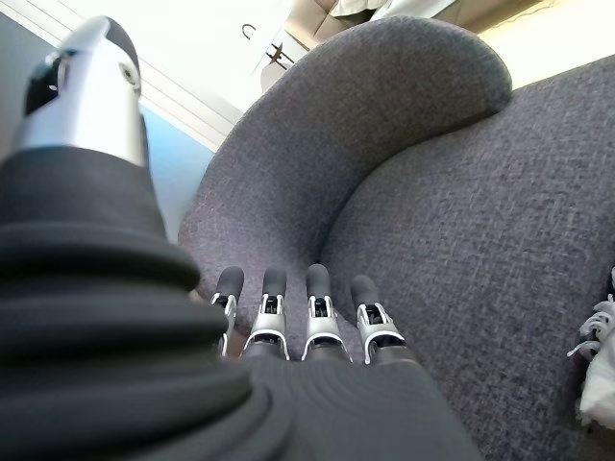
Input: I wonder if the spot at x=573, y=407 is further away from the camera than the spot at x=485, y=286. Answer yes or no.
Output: No.
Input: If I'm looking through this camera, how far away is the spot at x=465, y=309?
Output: 41.6 centimeters, roughly.
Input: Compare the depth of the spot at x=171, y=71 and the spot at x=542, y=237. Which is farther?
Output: Probably the spot at x=171, y=71.
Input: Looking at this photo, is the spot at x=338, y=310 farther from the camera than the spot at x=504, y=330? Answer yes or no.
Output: Yes.
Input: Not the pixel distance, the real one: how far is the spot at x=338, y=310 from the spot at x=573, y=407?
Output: Straight line: 37.5 centimeters.
